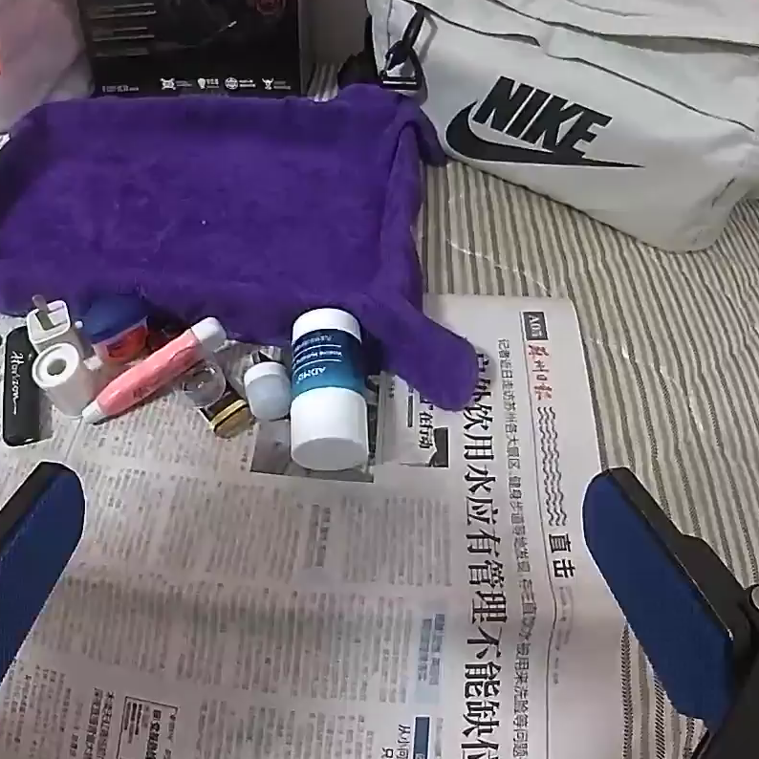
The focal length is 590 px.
* **the white bottle at (330, 420) width across:** 3.3 centimeters.
* **camera-nearest of the newspaper at (292, 683) and the grey bag at (579, 62):** The newspaper.
* **the white bottle at (330, 420) span:** 8.1 centimeters.
* **d(the grey bag at (579, 62), the newspaper at (292, 683)):** 39.1 centimeters.
